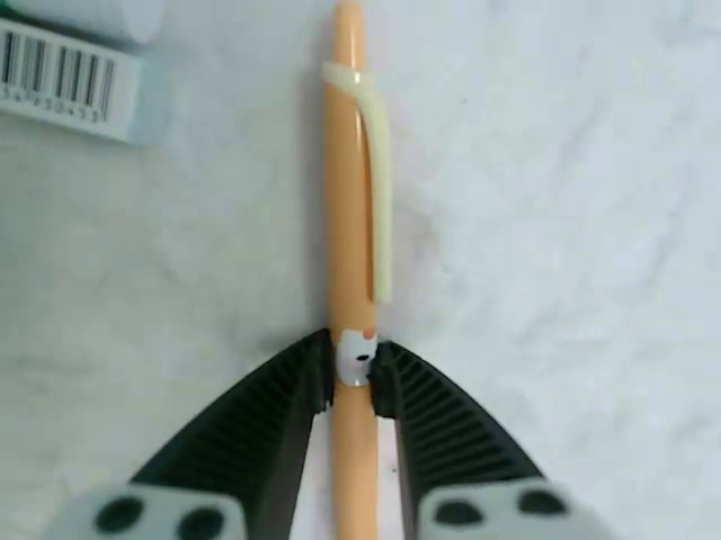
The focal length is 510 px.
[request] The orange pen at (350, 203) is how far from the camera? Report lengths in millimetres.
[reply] 119
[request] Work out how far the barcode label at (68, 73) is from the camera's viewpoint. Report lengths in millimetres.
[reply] 106
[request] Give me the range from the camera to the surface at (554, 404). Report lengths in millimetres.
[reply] 141
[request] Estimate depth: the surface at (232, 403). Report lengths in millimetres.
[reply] 101
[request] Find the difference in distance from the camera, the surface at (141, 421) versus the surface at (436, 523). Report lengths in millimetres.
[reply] 66
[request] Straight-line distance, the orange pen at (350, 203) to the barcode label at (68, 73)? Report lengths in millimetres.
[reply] 65
